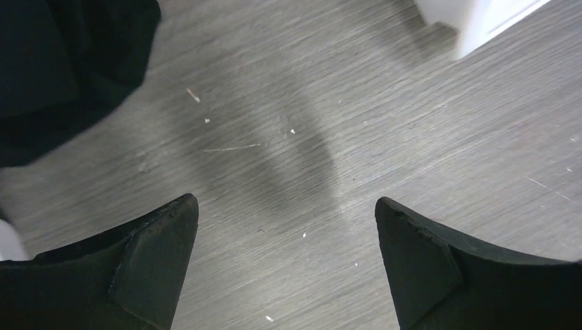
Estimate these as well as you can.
real distance the spot at pixel (359,243) to the spot at pixel (278,288): 6.7 centimetres
the spot at pixel (513,152) z distance from camera: 21.3 centimetres
the spot at pixel (88,151) depth from viewpoint: 18.7 centimetres
